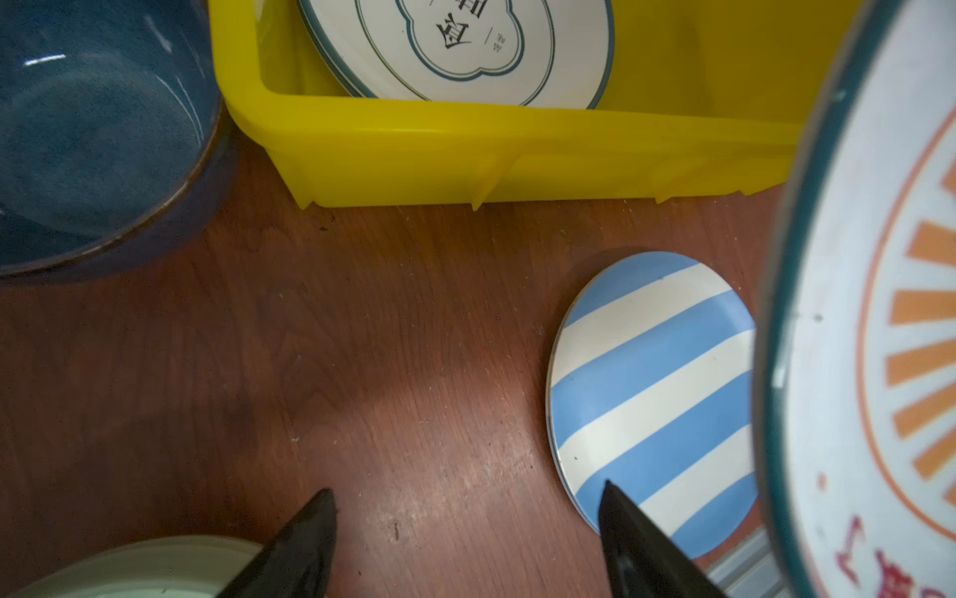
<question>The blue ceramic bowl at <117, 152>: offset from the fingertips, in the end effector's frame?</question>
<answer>17.1 cm to the left, 7.9 cm up and 12.1 cm forward</answer>
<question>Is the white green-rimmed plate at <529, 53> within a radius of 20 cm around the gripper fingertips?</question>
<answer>no</answer>
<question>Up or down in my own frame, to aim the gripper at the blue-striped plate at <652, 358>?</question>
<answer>down</answer>
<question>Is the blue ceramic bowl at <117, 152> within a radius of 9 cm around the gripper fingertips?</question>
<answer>no</answer>
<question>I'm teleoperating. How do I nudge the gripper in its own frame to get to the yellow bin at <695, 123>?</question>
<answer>10.7 cm to the right, 9.1 cm up and 11.4 cm forward</answer>
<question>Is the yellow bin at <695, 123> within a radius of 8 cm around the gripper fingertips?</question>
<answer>no</answer>
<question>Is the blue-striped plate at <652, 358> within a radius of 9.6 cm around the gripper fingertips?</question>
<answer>no</answer>
